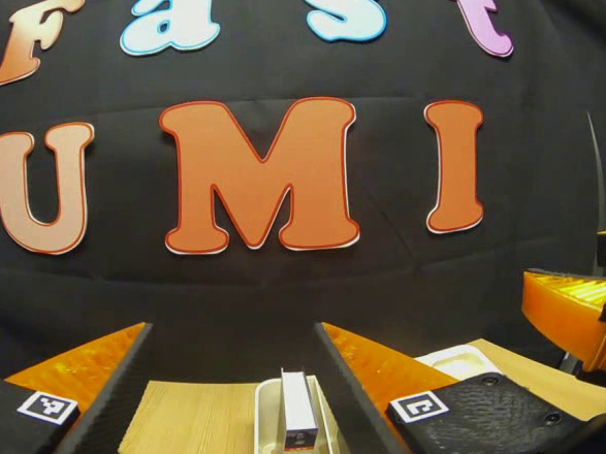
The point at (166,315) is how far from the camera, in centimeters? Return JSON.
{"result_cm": 62.1}
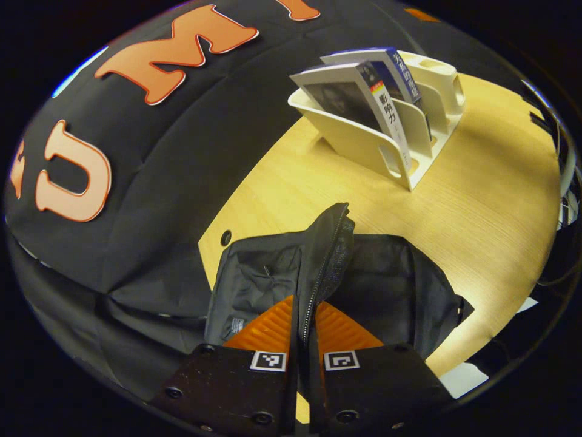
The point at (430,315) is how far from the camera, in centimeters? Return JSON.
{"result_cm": 16.9}
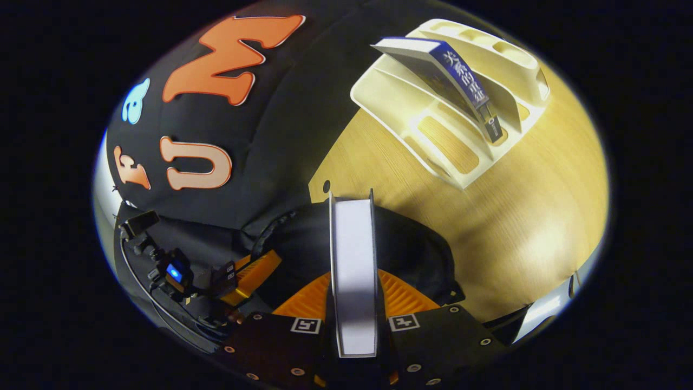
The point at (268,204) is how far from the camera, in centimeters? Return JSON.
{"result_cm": 85.6}
